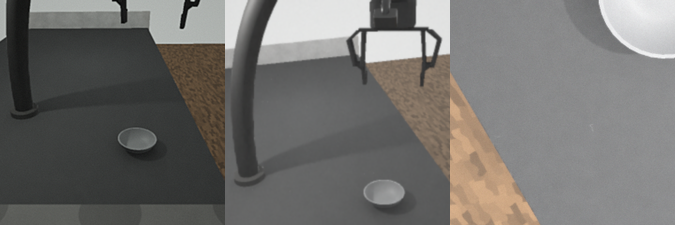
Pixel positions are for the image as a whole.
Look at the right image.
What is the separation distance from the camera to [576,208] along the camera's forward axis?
0.58 meters

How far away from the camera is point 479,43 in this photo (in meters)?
0.51

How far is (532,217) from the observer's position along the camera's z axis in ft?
5.80

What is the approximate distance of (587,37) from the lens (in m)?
0.50

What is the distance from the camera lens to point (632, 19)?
0.47 metres

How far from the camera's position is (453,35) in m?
0.51

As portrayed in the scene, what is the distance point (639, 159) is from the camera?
1.800 ft
